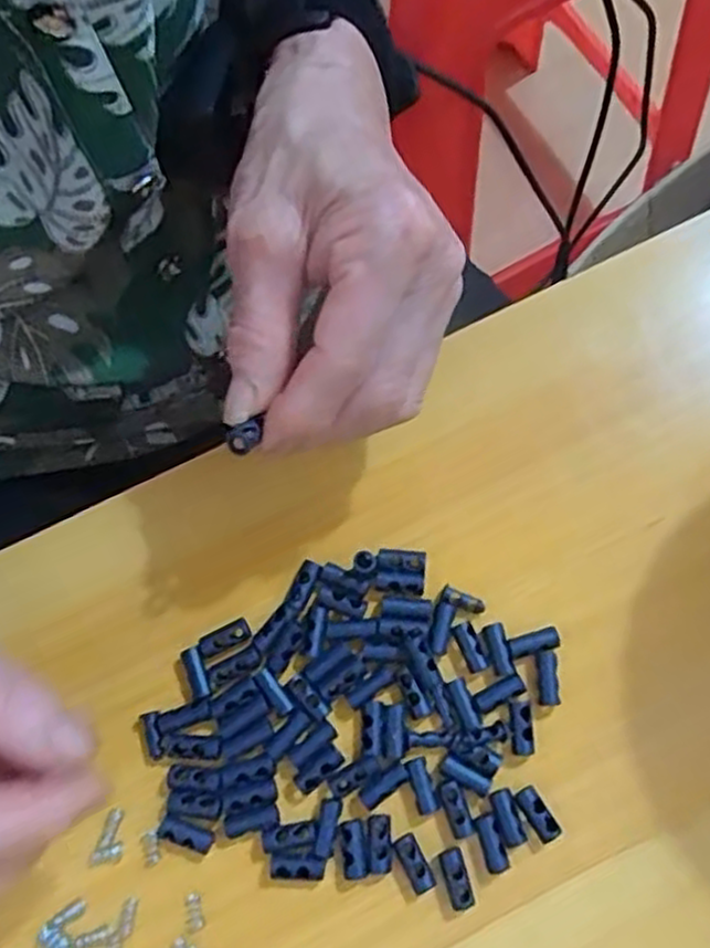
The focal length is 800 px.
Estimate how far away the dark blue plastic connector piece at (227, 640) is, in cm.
29.1
